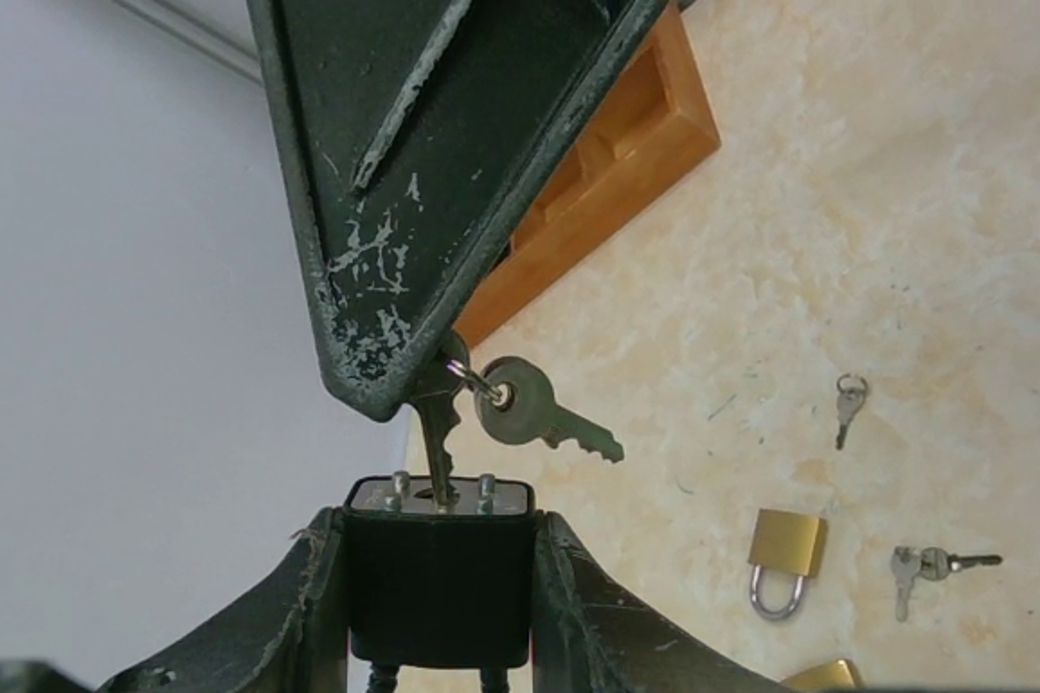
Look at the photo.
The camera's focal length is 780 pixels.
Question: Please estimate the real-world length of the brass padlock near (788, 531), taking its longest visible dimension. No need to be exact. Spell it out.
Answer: Six centimetres.

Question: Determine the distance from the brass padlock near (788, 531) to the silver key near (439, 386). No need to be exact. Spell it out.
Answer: Thirty-four centimetres.

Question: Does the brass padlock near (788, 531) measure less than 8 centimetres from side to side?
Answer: Yes.

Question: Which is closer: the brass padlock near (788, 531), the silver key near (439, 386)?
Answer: The silver key.

